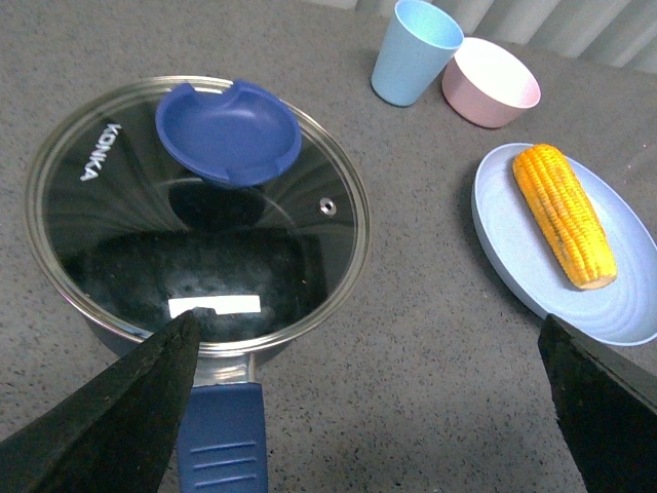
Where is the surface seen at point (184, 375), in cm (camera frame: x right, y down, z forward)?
(-3.2, 2.7, 9.1)

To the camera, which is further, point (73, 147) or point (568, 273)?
point (568, 273)

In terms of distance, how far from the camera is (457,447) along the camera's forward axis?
0.28 m

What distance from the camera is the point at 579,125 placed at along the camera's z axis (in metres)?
0.57

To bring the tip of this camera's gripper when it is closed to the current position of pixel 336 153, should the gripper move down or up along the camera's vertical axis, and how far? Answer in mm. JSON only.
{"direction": "up", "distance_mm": 79}

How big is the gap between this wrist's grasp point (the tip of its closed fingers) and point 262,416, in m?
0.09

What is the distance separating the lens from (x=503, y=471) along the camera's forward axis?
27.9cm

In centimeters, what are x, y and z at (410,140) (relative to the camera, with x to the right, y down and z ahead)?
(8.7, -11.9, 43.2)

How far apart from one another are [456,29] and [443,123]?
9.6cm

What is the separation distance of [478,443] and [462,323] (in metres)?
0.09

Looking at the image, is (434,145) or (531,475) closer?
(531,475)

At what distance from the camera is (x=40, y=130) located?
0.973 ft

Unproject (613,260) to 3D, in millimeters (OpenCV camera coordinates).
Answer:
(248, 6, 353)

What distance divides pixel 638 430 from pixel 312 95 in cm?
40.4

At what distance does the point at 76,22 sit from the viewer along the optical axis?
36.2cm

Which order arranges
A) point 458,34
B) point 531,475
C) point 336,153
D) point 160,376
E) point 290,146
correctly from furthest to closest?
1. point 458,34
2. point 531,475
3. point 336,153
4. point 290,146
5. point 160,376

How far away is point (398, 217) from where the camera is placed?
0.37m

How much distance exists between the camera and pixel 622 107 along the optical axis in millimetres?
656

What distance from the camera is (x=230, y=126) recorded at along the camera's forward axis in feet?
0.61

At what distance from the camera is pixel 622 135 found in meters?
0.60

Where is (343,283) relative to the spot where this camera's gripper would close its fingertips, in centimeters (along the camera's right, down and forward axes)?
(-0.3, -0.3, 10.5)

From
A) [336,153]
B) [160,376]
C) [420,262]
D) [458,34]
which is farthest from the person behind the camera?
[458,34]

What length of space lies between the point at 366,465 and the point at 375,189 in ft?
0.75

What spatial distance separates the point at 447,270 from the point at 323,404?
0.16 metres

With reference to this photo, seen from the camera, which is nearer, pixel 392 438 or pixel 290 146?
pixel 290 146

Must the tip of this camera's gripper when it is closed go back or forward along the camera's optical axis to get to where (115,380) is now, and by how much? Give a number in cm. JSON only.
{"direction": "back", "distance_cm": 2.9}

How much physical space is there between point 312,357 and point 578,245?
0.847ft
